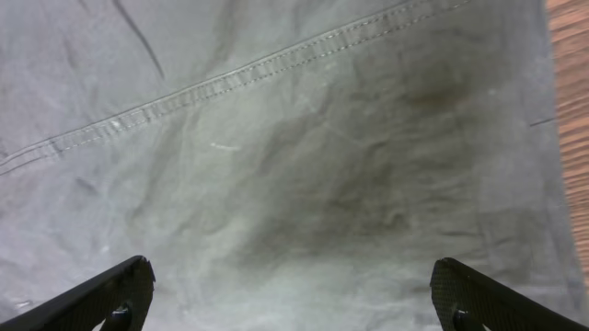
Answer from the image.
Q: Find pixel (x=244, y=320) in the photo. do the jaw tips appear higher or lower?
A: higher
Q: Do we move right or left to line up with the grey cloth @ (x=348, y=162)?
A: right
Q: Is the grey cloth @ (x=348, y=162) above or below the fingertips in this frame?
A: above
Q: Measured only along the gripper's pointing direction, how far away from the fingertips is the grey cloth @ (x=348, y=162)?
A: 89 mm
